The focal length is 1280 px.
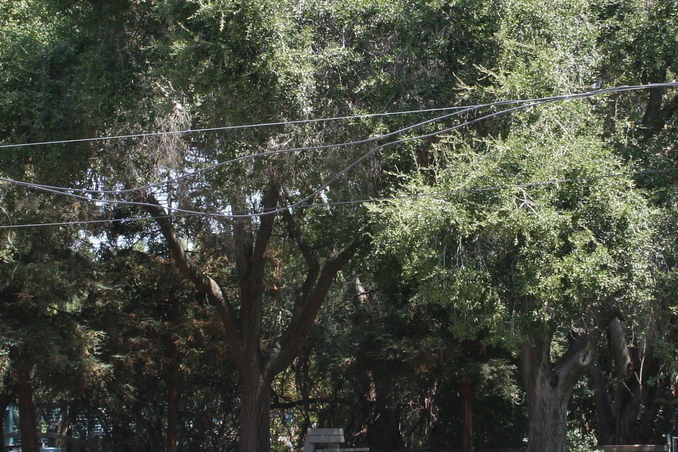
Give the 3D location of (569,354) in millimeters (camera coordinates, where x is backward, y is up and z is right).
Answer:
(-24333, -2432, 4369)

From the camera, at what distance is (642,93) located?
69.1ft

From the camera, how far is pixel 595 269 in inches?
686

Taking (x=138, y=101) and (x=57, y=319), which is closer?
(x=138, y=101)

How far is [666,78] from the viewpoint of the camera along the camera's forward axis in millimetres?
19365

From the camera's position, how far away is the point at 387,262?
82.1 feet

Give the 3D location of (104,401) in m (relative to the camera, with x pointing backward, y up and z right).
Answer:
(-36.25, -4.94, -6.58)

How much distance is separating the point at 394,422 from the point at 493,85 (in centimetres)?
1843

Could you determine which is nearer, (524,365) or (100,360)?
(524,365)

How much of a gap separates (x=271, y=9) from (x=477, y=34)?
3.21m

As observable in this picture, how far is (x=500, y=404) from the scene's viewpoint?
116 ft

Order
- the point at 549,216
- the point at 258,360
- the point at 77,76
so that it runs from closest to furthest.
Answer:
the point at 549,216, the point at 77,76, the point at 258,360

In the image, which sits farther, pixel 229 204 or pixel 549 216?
pixel 229 204

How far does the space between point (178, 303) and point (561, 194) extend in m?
19.0

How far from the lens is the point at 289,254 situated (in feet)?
112

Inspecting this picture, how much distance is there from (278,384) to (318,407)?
1572 mm

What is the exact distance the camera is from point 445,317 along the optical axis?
30859mm

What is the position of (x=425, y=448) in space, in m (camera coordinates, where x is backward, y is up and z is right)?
(-35.96, -6.20, 2.43)

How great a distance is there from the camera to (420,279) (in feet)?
62.0

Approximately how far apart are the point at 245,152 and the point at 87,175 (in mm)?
5212

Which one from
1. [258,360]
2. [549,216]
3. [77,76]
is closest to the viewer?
[549,216]

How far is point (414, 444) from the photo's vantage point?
119 feet

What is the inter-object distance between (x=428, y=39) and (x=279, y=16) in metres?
2.35
